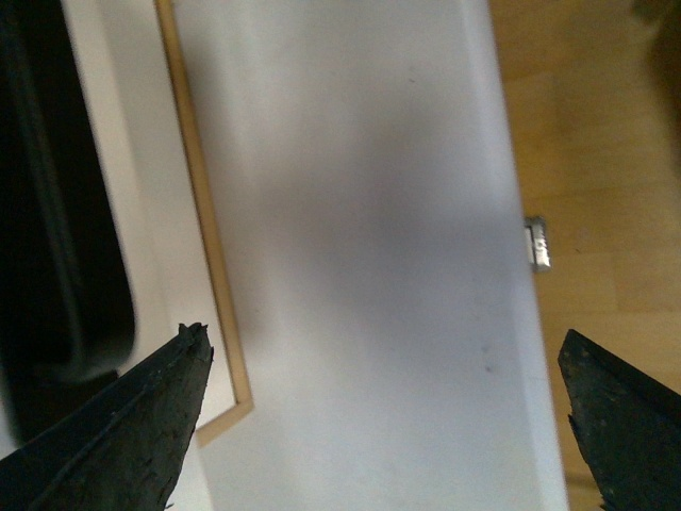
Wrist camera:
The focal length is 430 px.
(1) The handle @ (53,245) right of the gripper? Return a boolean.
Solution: false
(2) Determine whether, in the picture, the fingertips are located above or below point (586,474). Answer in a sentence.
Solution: In the picture, the fingertips are above point (586,474).
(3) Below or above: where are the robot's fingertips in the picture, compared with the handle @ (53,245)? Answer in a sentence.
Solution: The robot's fingertips appear below the handle @ (53,245) in the picture.
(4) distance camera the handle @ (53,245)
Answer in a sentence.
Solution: The camera is 9.6 cm from the handle @ (53,245).
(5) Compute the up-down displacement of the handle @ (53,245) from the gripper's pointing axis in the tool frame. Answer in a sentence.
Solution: Nudge it 2.2 cm up.
